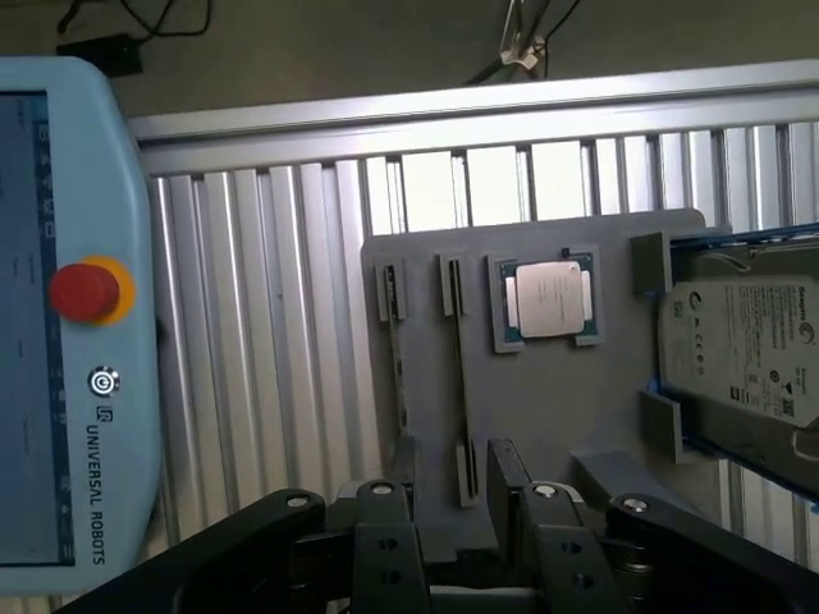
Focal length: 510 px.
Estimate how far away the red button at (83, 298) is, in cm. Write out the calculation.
True size ≈ 2.9 cm
Edges: (83, 264), (83, 321)
Size in pixels = 321 − 264 = 57 px
Distance = focal length × true size / size in pixels = 510 × 2.9 / 57 = 25.9 cm
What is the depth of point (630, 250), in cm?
30.2
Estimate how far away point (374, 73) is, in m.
1.132
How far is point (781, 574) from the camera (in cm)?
7.7
